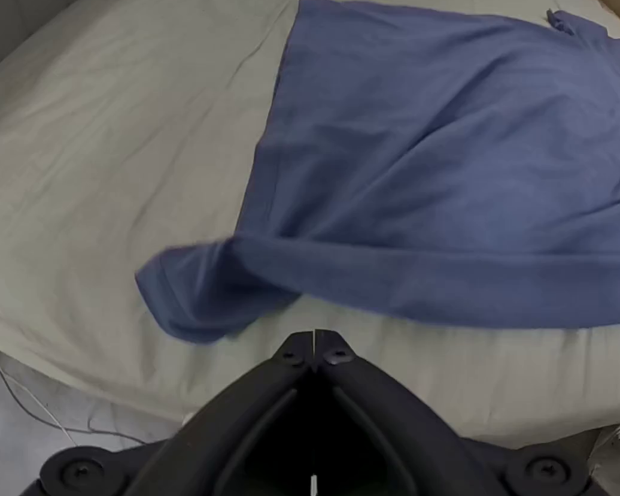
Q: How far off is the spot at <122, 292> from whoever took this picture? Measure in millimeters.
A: 197 millimeters
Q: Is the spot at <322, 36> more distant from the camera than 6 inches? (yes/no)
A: yes
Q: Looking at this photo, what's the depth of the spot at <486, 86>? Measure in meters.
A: 0.302 meters
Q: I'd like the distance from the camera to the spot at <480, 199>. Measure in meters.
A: 0.229 meters
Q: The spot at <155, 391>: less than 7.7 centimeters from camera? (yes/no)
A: no
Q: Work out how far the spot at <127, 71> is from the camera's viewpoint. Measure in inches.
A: 12.7 inches
